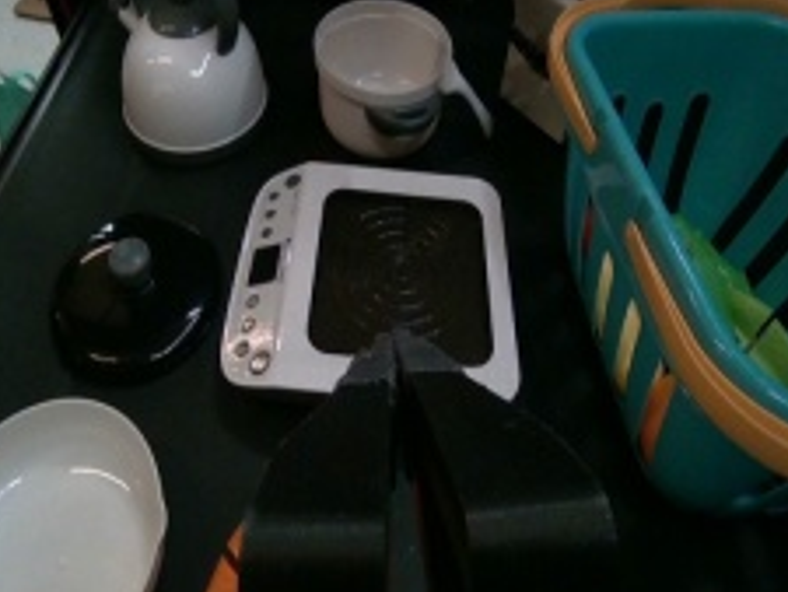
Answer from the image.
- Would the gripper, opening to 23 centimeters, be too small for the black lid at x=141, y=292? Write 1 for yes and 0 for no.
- 0
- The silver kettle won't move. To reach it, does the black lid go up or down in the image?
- up
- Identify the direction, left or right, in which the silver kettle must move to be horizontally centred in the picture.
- right
